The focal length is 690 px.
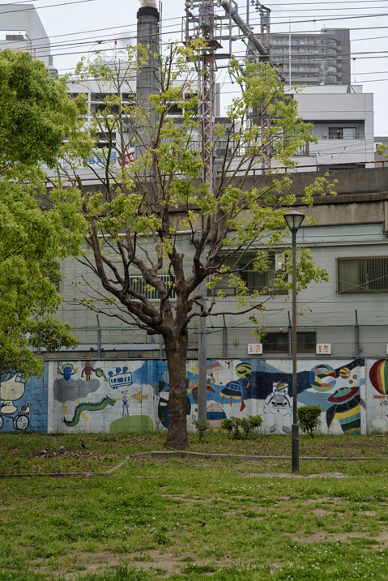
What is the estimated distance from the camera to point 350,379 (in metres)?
23.8

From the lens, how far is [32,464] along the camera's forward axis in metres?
17.0

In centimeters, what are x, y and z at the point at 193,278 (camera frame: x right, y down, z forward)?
(-2, -34, 1899)

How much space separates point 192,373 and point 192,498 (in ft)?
42.8

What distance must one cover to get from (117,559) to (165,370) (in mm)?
17025

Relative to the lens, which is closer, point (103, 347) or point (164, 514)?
point (164, 514)

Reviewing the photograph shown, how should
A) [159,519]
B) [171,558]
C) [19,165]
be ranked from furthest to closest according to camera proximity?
[19,165] → [159,519] → [171,558]

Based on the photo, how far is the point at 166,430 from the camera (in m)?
25.6

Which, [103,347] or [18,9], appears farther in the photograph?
[18,9]

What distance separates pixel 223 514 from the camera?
1085cm

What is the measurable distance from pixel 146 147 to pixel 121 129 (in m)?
0.90

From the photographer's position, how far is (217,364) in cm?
2503

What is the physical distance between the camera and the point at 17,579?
23.7 feet

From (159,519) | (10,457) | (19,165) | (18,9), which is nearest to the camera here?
(159,519)

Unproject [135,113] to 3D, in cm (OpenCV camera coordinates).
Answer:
(-164, -498, 1941)

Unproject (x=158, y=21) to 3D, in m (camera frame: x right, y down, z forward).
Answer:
(-2.05, -15.47, 39.50)

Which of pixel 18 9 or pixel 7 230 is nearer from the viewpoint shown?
pixel 7 230

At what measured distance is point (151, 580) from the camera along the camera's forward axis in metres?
7.22

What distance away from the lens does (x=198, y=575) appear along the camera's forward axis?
294 inches

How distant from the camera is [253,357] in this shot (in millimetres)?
26201

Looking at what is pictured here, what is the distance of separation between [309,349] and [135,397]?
6.76m

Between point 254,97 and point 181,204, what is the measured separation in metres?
10.7

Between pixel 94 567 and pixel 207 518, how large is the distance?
9.48 feet
